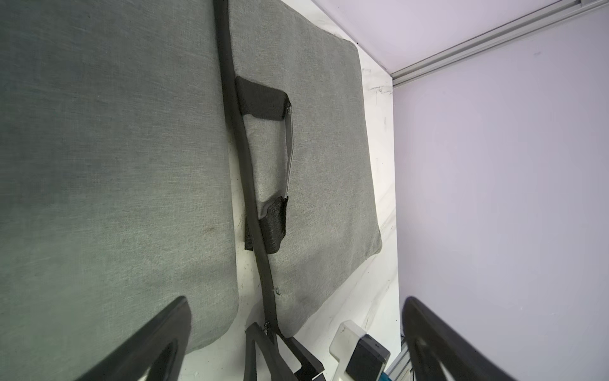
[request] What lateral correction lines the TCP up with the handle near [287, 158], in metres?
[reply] left 0.016
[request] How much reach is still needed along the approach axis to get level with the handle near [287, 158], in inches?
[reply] 7.4
